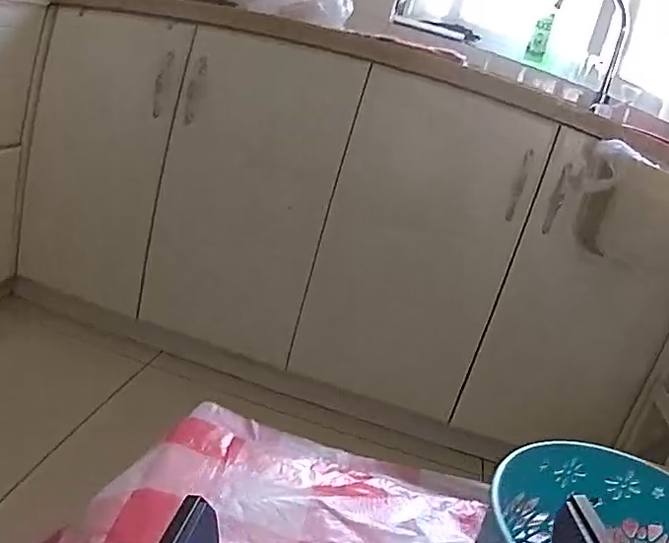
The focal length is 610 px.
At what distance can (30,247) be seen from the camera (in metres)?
1.363

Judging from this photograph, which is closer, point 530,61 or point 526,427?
point 526,427

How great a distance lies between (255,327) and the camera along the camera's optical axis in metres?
1.302

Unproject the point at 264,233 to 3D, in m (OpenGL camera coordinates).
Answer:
(-0.143, 0.080, -1.238)

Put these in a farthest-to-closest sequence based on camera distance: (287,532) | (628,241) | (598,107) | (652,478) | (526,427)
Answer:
(598,107) > (526,427) > (628,241) > (287,532) > (652,478)

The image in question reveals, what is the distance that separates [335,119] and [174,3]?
0.427 m

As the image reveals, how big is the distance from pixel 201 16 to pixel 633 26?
3.929ft

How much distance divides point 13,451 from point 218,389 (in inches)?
19.16

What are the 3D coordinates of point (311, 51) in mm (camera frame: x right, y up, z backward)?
(-48, 427, -1124)

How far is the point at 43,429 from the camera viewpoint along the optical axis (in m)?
1.007

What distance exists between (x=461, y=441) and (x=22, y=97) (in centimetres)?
126.3

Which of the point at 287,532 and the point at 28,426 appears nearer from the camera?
the point at 287,532

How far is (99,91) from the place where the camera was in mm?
1225

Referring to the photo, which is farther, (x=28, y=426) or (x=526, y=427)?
(x=526, y=427)

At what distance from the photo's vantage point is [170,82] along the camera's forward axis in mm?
1191

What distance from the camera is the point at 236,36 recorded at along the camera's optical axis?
114.2 cm

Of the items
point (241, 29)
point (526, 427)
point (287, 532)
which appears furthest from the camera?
point (526, 427)

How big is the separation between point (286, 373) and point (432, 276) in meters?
0.387

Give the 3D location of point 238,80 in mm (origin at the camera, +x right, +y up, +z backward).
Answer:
(-193, 384, -1165)

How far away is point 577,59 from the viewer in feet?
5.077

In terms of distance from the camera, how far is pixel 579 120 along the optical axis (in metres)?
1.053

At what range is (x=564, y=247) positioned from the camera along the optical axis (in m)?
1.116

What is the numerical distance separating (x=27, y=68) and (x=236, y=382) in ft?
2.870
